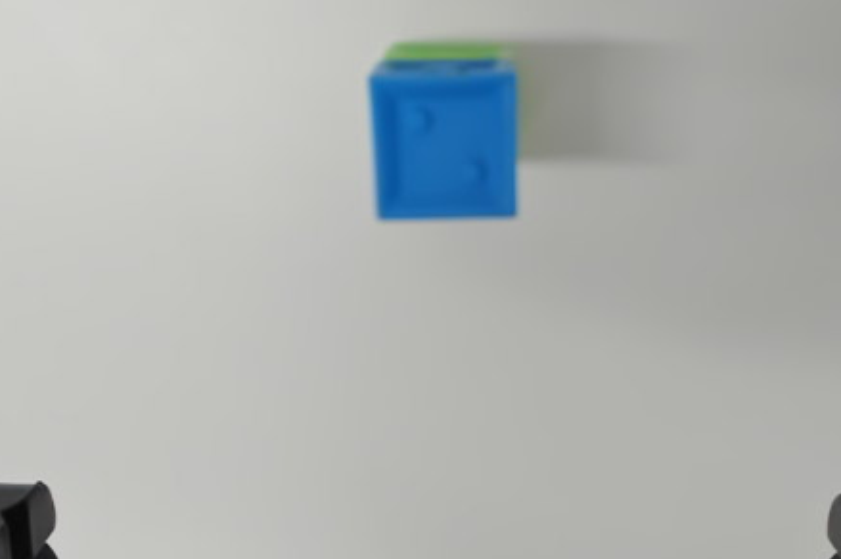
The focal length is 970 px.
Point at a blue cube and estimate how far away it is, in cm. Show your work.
Pixel: (443, 113)
Edge pixels: (374, 137), (516, 137)
Apparent span = 516 - 374 = 142 px
Real span ~ 5.2 cm
Depth = focal length * real span / apparent span = 970 * 5.2 / 142 = 35.5 cm
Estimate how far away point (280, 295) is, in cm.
48.1
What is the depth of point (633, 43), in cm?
44.7
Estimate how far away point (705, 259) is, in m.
0.476
